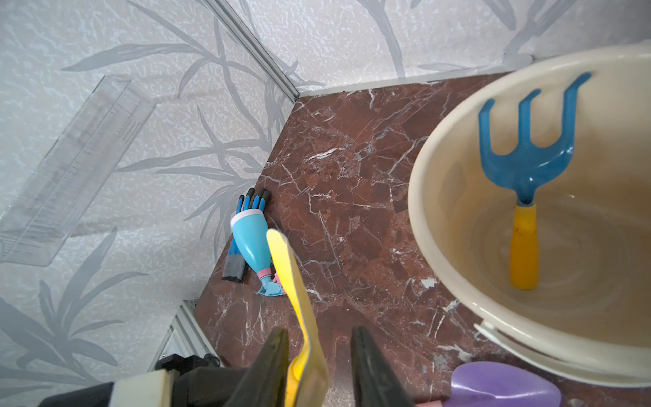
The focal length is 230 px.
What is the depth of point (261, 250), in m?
0.527
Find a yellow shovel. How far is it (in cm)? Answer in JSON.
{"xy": [299, 393], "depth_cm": 8.2}
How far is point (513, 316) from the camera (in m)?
0.149
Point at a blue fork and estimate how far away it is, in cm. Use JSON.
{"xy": [520, 170], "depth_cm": 22.5}
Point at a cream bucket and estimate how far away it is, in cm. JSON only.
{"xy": [577, 303], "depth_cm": 24.9}
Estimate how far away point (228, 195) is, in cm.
73.4
